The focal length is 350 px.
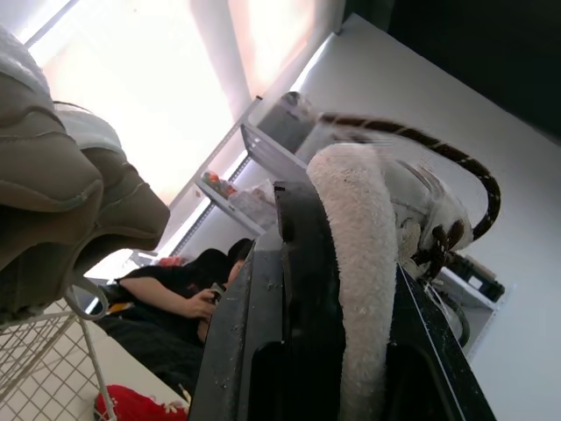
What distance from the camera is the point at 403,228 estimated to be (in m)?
0.101

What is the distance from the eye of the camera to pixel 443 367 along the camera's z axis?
5.4 cm

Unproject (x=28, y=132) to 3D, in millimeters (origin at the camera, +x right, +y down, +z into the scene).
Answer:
(-96, -29, 129)

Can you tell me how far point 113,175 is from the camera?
0.217 meters

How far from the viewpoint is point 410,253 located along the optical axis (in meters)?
0.104

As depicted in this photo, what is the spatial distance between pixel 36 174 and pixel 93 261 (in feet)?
0.412

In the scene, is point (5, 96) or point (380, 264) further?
point (5, 96)

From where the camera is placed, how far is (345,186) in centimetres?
6.8

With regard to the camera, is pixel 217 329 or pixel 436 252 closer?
pixel 217 329

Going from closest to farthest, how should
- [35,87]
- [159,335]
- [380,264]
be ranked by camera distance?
[380,264]
[35,87]
[159,335]

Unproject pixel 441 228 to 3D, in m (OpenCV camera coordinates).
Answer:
(0.050, 0.006, 0.109)

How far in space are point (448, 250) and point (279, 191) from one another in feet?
0.219

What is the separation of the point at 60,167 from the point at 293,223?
11.2 centimetres

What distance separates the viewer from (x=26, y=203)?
122mm

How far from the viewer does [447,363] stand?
55mm

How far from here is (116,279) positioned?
46.90 inches

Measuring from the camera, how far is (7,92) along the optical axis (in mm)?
135

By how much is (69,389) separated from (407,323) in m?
0.552

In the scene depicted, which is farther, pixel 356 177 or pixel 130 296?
pixel 130 296

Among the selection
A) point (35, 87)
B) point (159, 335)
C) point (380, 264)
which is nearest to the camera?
point (380, 264)

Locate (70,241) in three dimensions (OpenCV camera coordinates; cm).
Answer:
(-9.3, 1.5, 15.1)

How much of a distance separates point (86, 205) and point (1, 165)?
3.3 cm

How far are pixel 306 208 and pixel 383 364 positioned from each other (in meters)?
0.033
